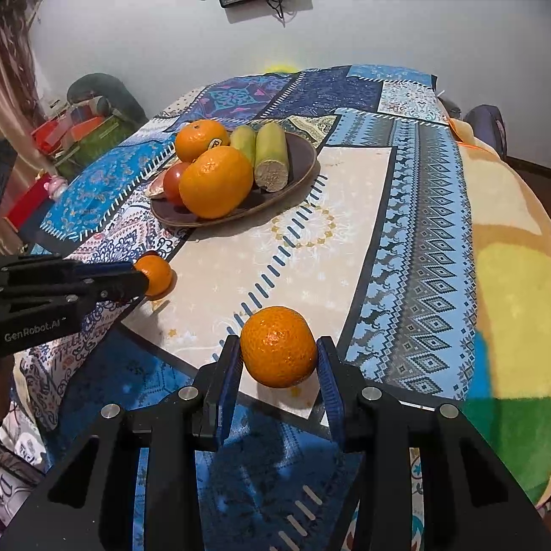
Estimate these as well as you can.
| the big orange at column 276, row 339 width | 3.1 cm |
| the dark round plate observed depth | 25.8 cm |
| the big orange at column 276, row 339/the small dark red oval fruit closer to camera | The big orange |
